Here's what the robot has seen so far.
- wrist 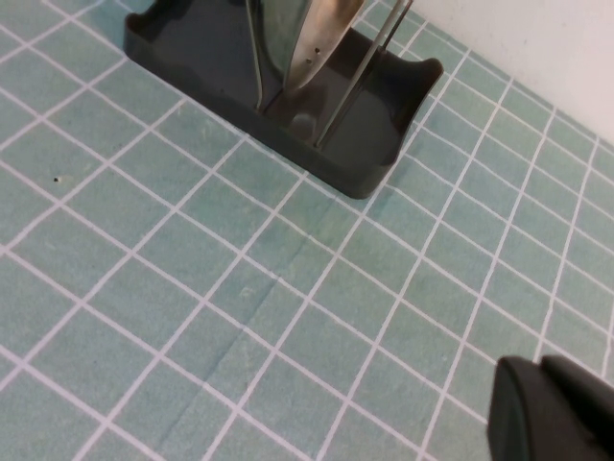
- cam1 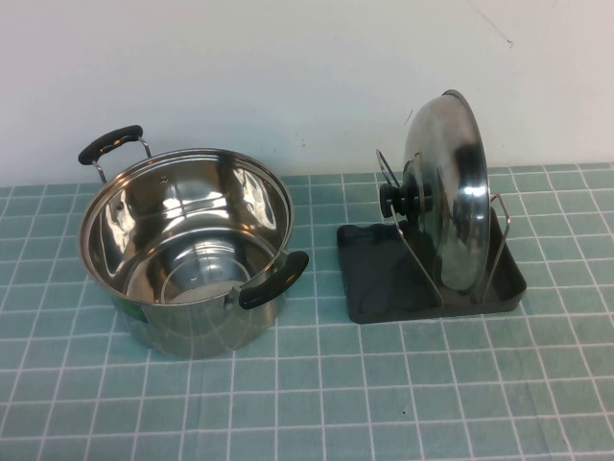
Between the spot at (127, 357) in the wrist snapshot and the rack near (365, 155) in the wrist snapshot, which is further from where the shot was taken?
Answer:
The rack near (365, 155) in the wrist snapshot is the more distant one.
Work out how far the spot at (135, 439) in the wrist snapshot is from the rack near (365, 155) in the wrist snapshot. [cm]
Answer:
It comes to 25 centimeters.
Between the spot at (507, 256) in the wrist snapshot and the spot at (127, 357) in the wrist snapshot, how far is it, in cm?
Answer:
They're about 27 centimeters apart.
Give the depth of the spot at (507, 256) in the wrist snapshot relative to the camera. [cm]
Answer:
Around 42 centimeters.
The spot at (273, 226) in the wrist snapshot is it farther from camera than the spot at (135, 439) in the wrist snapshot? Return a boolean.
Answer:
True
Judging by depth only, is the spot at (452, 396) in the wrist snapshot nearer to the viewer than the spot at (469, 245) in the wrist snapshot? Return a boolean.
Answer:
True
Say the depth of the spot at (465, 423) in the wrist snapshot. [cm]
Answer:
It's roughly 34 centimeters from the lens.
